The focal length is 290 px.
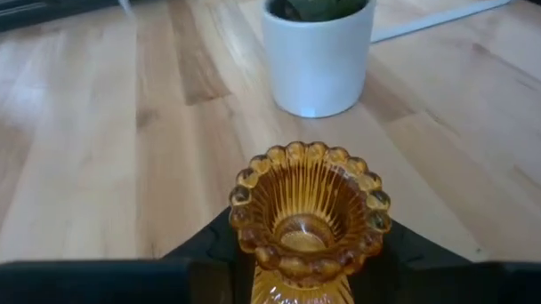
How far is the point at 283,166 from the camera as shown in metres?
0.09

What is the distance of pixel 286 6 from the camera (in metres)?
0.18

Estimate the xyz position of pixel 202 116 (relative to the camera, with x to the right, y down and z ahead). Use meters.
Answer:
(-0.055, -0.029, 0.235)

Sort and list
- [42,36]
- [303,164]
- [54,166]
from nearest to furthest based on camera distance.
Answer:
[303,164], [54,166], [42,36]

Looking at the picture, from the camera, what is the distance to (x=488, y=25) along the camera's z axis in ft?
0.89

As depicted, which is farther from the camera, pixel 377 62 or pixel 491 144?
pixel 377 62

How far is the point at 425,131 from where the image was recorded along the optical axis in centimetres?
19.7

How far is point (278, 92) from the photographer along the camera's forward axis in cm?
21.9

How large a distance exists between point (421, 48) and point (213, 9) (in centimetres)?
25.1

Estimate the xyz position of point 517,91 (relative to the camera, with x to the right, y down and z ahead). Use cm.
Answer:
(18.1, -4.5, 21.1)

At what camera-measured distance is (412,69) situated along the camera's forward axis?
0.24m

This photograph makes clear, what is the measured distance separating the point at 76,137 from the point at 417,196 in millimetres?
259

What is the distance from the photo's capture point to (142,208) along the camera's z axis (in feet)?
0.60

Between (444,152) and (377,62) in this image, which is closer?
(444,152)

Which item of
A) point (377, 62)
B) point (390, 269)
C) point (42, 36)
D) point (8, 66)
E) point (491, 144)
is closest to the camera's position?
point (390, 269)

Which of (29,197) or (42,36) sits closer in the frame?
(29,197)

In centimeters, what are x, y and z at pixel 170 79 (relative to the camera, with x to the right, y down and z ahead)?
(-9.6, -6.9, 27.6)

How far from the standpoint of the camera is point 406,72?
9.47 inches

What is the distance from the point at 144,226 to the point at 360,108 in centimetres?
17.0

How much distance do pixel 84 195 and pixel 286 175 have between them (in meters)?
0.17

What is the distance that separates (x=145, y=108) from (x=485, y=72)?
28.1cm

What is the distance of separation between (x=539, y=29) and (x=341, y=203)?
0.998 feet

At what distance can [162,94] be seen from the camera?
0.26 metres
